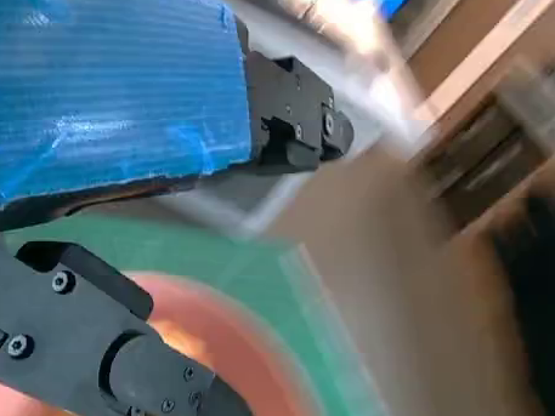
Question: Looking at this photo, what's the depth of the spot at (413, 178), in centimeters?
Answer: About 328 cm.

Question: Find the depth of the spot at (335, 393). In centimeters, please.
Answer: About 46 cm.

Question: Camera-to-spot at (426, 107) range, in centimeters?
Answer: About 364 cm.

Question: Find the depth of the spot at (233, 306). In centimeters, please.
Answer: About 47 cm.

Question: Pick the nearer of the spot at (395, 246) and the spot at (473, 146).
Answer: The spot at (395, 246).

